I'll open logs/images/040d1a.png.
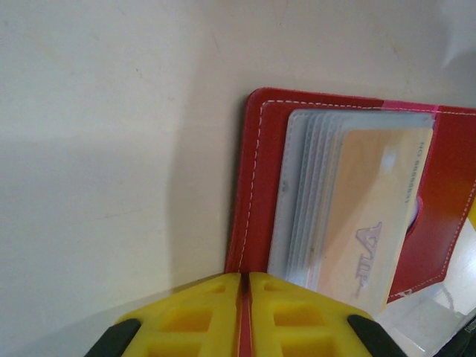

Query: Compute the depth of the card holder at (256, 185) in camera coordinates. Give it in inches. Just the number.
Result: 3.3
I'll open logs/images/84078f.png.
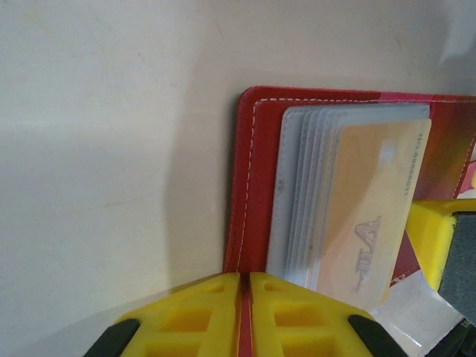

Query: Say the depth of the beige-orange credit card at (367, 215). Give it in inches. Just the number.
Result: 4.1
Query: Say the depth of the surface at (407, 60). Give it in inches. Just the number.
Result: 4.4
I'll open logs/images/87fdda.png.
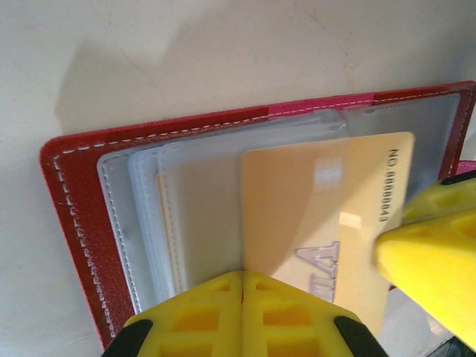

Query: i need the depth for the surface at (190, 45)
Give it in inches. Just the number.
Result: 2.8
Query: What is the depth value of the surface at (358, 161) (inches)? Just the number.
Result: 3.5
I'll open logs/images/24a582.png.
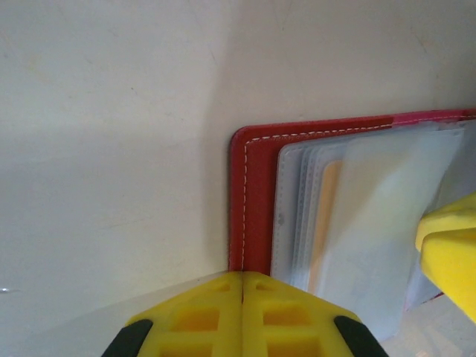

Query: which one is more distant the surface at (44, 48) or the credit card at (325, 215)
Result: credit card at (325, 215)
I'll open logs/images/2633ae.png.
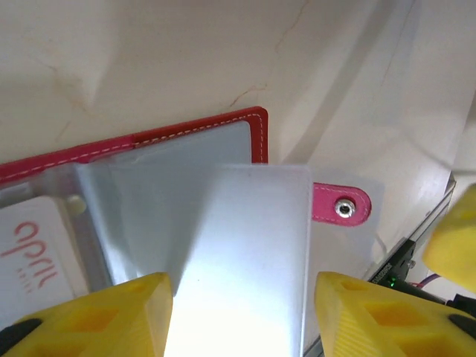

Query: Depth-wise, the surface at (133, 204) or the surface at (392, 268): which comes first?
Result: surface at (133, 204)
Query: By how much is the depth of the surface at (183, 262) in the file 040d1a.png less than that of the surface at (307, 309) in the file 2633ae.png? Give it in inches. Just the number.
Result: 5.8
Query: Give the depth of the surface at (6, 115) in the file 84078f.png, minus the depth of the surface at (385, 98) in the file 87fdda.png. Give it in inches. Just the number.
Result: -2.3
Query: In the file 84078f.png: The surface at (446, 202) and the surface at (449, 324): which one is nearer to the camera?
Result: surface at (446, 202)
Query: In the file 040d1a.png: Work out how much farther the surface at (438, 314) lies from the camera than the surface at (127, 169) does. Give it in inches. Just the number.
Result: 7.4
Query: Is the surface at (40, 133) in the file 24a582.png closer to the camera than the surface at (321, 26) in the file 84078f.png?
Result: Yes.
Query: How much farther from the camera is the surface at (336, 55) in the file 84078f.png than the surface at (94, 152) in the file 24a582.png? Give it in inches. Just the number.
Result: 1.1
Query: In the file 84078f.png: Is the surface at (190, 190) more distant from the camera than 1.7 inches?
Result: Yes.
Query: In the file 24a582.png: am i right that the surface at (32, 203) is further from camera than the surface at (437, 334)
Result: No.
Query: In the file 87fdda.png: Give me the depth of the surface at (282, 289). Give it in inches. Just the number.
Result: 3.0
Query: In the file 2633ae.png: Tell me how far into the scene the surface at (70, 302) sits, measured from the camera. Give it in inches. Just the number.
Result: 2.8
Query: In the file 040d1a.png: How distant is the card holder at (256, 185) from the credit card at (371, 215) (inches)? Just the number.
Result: 1.9
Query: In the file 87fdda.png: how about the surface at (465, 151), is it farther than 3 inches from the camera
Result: Yes.
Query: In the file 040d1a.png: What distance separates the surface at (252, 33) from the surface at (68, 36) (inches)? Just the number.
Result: 1.6
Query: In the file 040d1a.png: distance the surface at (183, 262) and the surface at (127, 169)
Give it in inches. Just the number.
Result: 1.3
